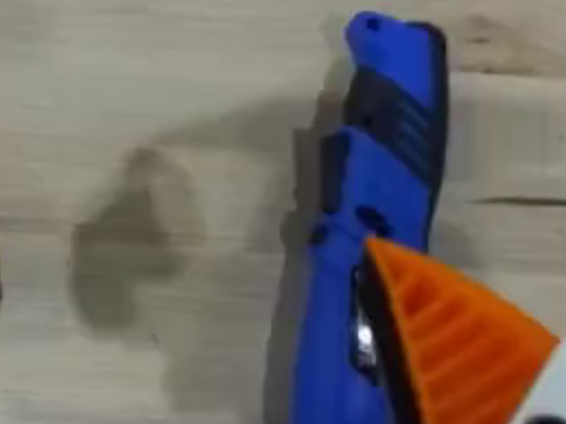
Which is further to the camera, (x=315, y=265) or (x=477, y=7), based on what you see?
(x=477, y=7)

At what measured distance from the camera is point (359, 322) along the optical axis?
13.79 inches

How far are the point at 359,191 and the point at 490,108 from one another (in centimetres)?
8.9

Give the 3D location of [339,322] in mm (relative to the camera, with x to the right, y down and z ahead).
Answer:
(23, 47, 352)

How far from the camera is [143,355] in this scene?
0.381 metres

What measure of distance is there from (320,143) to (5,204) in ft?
0.494

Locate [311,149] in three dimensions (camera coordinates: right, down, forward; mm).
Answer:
(13, -30, 388)

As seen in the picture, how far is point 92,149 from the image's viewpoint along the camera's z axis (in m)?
0.372

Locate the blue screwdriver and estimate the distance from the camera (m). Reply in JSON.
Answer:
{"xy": [326, 379], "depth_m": 0.352}

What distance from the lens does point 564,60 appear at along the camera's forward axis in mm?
404

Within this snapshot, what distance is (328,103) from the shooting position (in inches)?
15.28

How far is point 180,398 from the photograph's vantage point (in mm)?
385

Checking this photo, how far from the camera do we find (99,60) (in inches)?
14.59

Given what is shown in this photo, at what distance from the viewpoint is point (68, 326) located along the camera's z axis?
37.5 centimetres

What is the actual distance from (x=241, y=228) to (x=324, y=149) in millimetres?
55

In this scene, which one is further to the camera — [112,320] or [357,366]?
[112,320]

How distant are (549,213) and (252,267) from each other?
14.4cm
